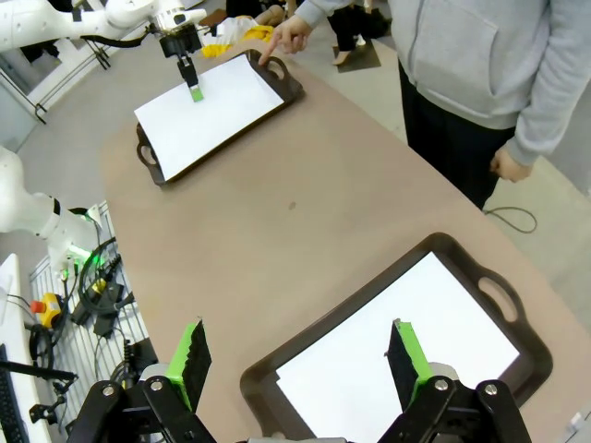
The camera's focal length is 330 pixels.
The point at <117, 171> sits 78.0 cm from the camera.
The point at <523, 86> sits 43.8 cm from the camera.
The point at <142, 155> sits 72.1 cm from the camera.
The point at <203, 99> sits 78.3 cm from the camera.
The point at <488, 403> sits 7.7 cm from the camera.
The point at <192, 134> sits 74.4 cm from the camera.
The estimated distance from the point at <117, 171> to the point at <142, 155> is 12.3 cm.
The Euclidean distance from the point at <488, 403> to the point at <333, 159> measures 56.9 cm.
